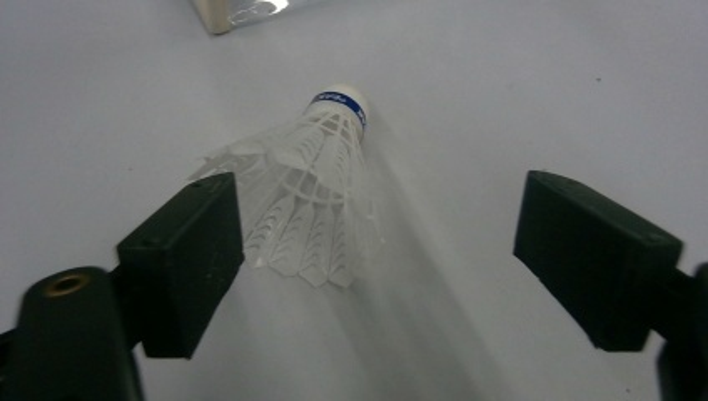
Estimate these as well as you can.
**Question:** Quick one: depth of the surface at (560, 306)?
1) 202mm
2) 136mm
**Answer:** 2

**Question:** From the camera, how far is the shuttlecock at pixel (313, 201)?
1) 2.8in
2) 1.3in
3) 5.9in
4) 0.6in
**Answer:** 3

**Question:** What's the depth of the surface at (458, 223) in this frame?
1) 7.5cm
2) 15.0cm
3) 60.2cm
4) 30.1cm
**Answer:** 2

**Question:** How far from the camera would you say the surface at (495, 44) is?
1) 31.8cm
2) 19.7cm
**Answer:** 2

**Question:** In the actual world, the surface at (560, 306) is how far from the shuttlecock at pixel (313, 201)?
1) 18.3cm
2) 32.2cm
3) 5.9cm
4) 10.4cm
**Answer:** 4

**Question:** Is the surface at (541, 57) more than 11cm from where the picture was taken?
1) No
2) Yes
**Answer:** 2

